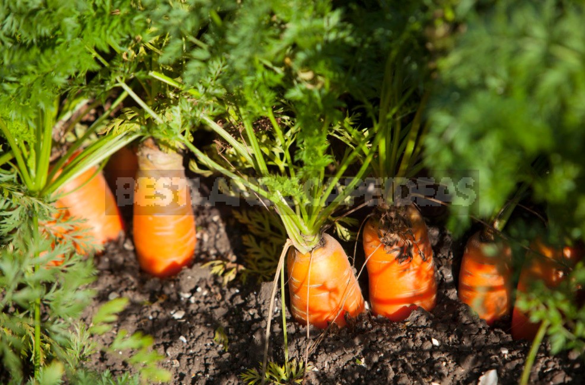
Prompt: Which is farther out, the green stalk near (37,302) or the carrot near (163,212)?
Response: The carrot.

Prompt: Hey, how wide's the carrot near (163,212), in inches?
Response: 1.4 inches.

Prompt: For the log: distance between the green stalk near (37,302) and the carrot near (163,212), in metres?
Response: 0.098 metres.

